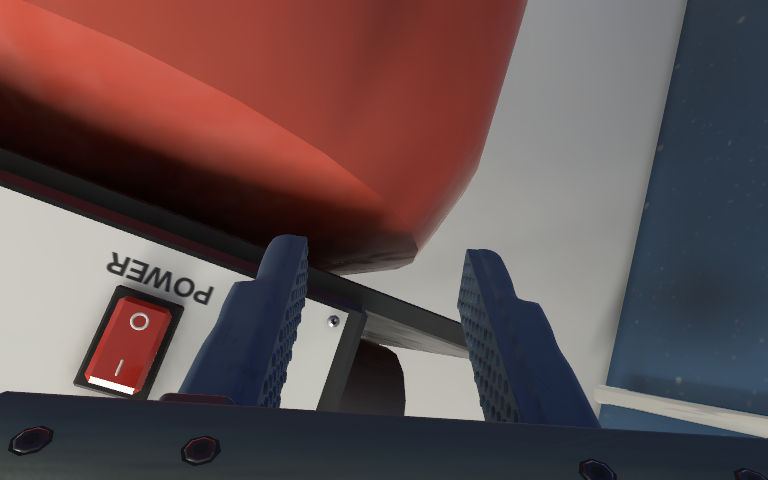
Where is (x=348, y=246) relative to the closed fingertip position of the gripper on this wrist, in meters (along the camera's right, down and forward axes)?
(-0.020, -0.006, 0.136)

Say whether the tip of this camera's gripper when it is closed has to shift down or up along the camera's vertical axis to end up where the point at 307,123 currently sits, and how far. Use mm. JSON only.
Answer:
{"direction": "up", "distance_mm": 56}

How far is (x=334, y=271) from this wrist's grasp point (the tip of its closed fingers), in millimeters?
190

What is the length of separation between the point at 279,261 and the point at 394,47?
0.123 meters

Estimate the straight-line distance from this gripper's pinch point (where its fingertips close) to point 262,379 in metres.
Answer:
0.070

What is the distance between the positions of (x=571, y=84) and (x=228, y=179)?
0.770 metres

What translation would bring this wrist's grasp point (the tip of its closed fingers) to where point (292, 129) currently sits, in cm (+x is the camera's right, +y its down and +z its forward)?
(-3.6, -5.3, 4.8)

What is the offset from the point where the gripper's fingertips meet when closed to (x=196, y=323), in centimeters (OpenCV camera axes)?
(-6.9, 2.1, 3.3)

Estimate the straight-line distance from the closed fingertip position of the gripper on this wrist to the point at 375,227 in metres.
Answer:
0.118

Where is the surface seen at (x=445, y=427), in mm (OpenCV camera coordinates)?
(8, 26, 74)

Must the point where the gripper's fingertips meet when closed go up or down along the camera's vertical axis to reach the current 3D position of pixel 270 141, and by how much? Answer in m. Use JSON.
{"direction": "up", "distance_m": 0.049}

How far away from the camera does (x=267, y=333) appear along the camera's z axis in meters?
0.113

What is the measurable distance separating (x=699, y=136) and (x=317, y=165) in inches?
31.78

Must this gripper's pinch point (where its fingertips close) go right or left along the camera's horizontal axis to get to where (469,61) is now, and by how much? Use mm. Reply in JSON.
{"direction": "right", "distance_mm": 42}

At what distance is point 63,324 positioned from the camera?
18.2 cm

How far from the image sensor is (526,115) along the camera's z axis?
32.74 inches

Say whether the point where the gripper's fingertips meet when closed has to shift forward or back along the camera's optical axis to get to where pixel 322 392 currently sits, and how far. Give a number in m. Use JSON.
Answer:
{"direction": "forward", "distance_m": 0.048}

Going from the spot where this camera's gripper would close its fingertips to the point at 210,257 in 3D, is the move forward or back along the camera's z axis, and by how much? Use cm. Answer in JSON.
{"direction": "forward", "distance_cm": 3.9}

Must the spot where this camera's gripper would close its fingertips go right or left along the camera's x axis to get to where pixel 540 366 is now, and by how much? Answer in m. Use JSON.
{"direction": "right", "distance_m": 0.031}

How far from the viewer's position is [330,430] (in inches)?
2.84
